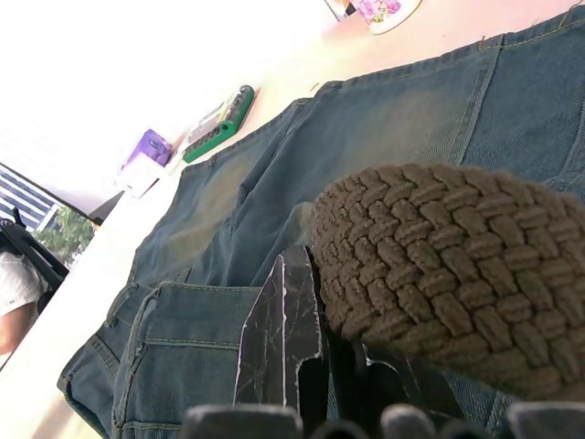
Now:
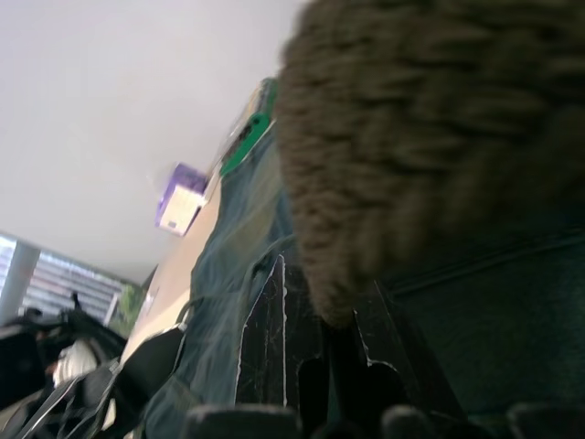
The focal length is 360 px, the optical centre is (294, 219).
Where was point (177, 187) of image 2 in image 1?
[142, 154]
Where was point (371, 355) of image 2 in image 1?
on the gripper
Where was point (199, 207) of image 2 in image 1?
[158, 178]
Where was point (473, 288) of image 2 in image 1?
hidden
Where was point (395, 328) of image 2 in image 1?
on the gripper
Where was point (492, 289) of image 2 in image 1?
hidden
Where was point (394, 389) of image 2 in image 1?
on the gripper
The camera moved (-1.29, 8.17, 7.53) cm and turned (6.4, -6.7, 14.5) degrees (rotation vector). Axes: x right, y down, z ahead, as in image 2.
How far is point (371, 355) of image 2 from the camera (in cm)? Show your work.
Same point in image 1: it moves with the camera, so can't triangulate
Depth ≈ 6.1 cm
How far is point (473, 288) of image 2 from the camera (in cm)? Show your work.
Same point in image 1: hidden, so can't triangulate
Depth ≈ 12.1 cm
